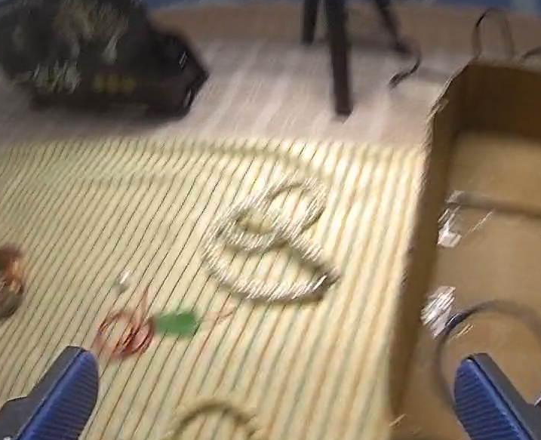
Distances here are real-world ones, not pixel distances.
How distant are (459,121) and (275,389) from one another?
0.787ft

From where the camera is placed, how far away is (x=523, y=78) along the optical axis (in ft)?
0.96

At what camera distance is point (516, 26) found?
1.442ft

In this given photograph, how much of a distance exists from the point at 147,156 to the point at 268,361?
0.22 metres

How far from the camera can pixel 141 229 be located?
340 millimetres

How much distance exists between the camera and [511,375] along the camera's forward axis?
0.708 feet

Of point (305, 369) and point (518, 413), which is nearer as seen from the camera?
point (518, 413)

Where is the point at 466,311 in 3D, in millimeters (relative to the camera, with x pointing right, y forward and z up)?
(112, 246, -52)

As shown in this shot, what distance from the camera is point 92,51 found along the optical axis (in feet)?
1.29

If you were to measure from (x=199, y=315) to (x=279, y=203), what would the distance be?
99 mm

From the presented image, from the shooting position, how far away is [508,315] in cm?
23.9

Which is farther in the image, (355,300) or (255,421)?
(355,300)

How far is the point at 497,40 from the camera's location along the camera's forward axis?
1.396 ft

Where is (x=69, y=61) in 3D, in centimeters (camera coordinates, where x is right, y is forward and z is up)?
(-20.0, 41.4, 15.8)

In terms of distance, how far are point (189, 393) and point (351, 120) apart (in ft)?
0.82

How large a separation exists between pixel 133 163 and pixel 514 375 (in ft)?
1.08

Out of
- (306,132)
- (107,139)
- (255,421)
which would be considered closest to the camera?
(255,421)

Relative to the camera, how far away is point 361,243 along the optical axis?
0.30 m

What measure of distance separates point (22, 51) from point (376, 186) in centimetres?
39.2

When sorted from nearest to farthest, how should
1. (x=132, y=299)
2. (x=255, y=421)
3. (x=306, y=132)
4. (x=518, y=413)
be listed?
(x=518, y=413)
(x=255, y=421)
(x=132, y=299)
(x=306, y=132)

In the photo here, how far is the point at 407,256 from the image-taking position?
0.21 meters

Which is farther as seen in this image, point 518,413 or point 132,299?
point 132,299

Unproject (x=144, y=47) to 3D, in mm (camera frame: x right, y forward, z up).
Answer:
(-107, 365, 146)
